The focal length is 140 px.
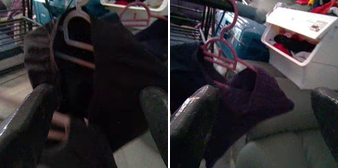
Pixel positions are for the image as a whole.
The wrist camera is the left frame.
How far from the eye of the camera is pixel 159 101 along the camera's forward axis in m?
0.08

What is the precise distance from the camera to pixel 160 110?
7.3cm

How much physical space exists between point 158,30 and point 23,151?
41.1 centimetres

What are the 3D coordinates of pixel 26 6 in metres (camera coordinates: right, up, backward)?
(-0.386, 0.515, -0.953)

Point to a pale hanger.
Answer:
(75,38)

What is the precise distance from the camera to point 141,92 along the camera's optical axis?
99 millimetres

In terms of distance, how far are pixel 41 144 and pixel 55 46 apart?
222 mm

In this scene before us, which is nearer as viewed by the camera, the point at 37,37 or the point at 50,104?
the point at 50,104

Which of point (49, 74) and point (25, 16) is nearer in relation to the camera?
point (49, 74)

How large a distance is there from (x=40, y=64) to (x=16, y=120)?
0.23 metres

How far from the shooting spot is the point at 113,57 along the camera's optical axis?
8.04 inches

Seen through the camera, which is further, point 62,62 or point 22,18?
point 22,18

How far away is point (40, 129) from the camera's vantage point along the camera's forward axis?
74 millimetres

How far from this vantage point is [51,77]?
28.3cm

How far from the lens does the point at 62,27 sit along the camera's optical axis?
25.3 centimetres

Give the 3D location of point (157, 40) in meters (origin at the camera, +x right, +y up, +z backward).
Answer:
(0.195, 0.117, -0.370)

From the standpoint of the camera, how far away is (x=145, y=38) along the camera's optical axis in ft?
1.25

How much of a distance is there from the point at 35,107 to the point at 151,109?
6.6 centimetres
